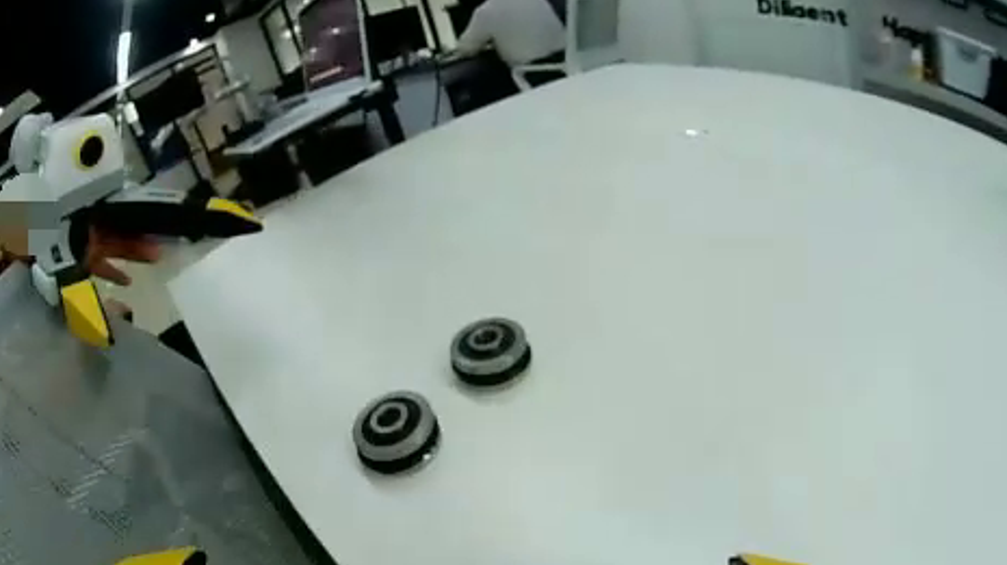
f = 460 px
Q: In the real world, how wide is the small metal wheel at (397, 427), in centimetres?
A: around 4.3 centimetres
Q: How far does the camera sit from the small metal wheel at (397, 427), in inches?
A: around 8.5 inches
